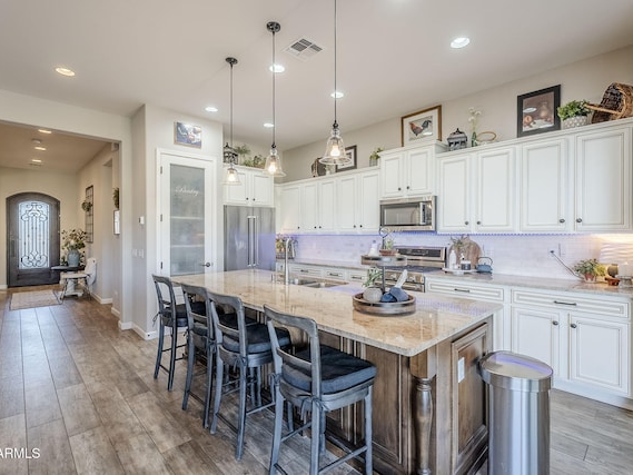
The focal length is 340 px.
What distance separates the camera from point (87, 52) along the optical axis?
315 cm

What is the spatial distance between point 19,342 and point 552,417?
5.94m

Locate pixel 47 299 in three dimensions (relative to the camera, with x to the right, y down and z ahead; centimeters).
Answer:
(-562, 130, 709)

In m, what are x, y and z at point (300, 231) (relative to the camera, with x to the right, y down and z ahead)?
(-0.27, -0.10, 6.04)

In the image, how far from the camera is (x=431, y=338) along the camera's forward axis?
1556mm

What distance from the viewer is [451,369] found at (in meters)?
1.80

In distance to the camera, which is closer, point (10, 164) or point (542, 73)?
point (542, 73)

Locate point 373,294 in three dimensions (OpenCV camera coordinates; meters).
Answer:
(0.34, 0.34, 2.06)

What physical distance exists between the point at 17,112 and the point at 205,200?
235cm

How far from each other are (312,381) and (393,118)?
427cm

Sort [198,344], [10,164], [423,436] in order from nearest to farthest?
[423,436] < [198,344] < [10,164]

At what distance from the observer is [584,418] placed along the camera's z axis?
2.57m

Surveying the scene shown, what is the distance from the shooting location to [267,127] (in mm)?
5428

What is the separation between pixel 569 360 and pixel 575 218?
127 centimetres

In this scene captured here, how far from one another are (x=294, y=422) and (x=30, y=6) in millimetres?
3631

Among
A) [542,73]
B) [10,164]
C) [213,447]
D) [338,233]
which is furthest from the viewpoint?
[10,164]

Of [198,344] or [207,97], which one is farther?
[207,97]

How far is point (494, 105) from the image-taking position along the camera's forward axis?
394 cm

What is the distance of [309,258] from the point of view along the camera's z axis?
6.26m

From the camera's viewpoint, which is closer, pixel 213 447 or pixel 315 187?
pixel 213 447

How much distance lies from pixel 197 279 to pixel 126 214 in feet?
7.55

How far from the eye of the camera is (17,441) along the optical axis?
2.33 metres

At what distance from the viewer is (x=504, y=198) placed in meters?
3.60
